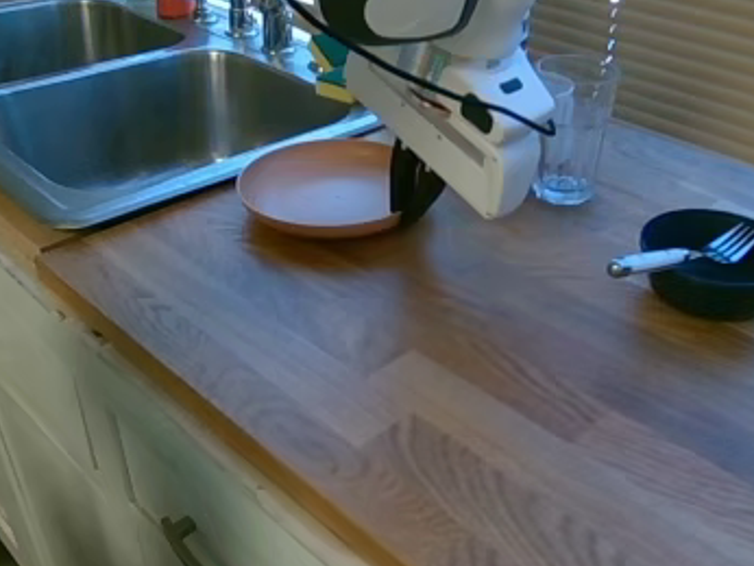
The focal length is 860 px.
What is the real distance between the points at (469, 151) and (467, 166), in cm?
1.2
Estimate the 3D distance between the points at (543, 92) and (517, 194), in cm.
7.9
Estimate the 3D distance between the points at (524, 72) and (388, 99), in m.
0.13
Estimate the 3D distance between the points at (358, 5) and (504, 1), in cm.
10.8
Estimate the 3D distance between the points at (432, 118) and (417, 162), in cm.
6.3
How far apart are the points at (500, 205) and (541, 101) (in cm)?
8.4
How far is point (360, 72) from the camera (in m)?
0.73
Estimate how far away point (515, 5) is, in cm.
58.0
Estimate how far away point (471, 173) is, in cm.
67.0
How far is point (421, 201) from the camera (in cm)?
74.4
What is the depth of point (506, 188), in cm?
64.3
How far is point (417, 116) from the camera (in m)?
0.69
